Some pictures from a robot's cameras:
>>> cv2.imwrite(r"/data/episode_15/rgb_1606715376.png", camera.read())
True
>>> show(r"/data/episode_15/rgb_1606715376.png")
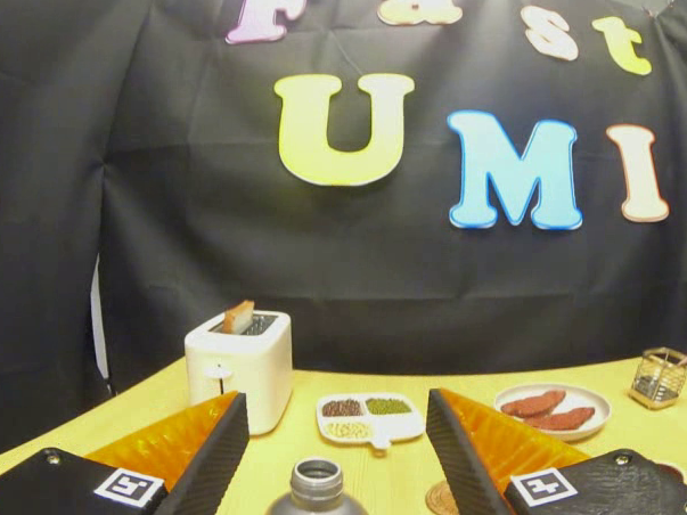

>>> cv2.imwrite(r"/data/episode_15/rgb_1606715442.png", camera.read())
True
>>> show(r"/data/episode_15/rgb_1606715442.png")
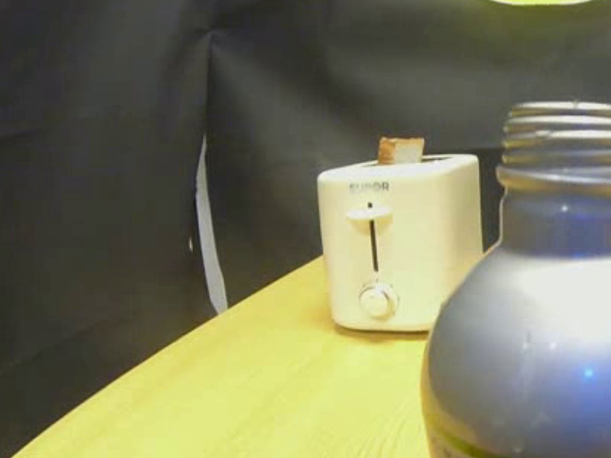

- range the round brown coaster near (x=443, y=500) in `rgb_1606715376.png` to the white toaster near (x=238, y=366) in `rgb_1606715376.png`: 29.0 cm
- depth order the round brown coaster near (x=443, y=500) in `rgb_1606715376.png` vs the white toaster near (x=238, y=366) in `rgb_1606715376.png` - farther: The white toaster
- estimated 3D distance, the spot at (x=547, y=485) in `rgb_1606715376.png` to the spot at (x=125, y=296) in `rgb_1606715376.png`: 89.4 cm
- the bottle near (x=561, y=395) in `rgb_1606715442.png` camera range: 6.7 cm
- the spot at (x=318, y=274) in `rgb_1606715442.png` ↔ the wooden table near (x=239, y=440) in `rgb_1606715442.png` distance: 31.4 cm
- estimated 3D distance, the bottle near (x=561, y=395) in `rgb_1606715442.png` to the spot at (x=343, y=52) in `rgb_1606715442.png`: 76.0 cm
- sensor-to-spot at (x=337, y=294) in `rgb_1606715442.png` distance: 40.2 cm
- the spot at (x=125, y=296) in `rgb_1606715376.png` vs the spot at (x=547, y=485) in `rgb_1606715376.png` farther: The spot at (x=125, y=296) in `rgb_1606715376.png`
